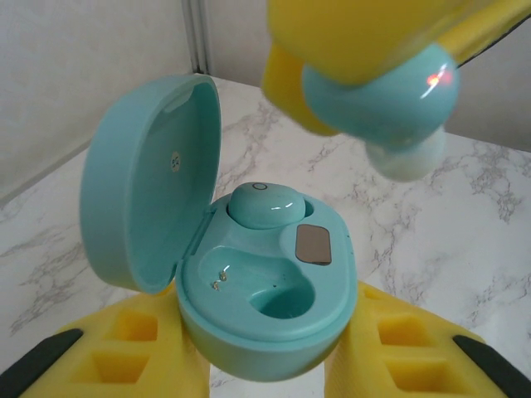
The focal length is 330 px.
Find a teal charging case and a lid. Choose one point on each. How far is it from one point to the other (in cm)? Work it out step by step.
Teal charging case: at (268, 292), depth ~ 7.4 cm
Lid: at (167, 155), depth ~ 7.7 cm
Difference in the image plane ~ 4.0 cm
Depth difference = 7.7 - 7.4 = 0.3 cm
Total distance = sqrt(difference in the image plane**2 + depth difference**2) = sqrt(4.0**2 + 0.3**2) = 4.0 cm
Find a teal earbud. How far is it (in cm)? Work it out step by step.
Pixel: (259, 205)
Edges: (228, 206), (305, 206)
Span in pixels = 305 - 228 = 77 px
Real span ~ 2.3 cm
Depth = focal length * real span / span in pixels = 330 * 2.3 / 77 = 9.9 cm
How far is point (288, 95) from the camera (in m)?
0.053
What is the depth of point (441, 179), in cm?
47.1
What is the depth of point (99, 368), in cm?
5.8
